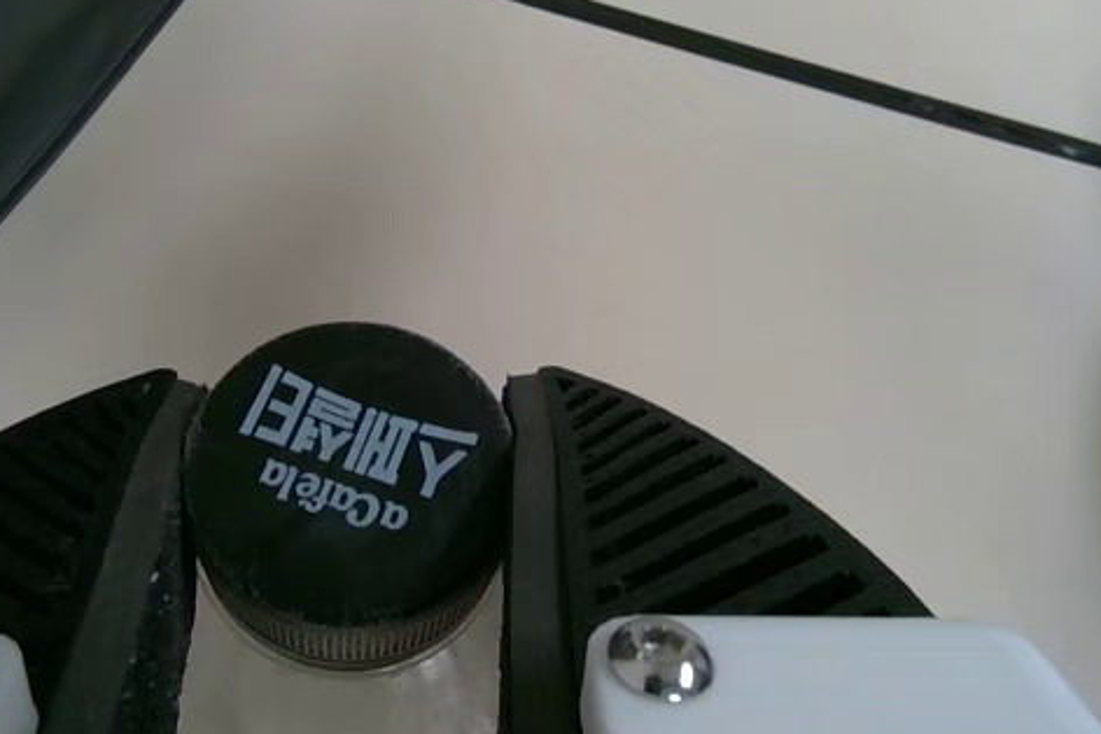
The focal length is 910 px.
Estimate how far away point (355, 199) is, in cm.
37.2
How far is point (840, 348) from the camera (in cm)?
34.3
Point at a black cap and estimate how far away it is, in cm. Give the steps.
Pixel: (351, 446)
Edges: (347, 325), (347, 667)
Apparent size = 667 - 325 = 342 px
True size ≈ 4.1 cm
Depth = focal length * true size / apparent size = 910 * 4.1 / 342 = 10.9 cm
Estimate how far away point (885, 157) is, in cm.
39.8
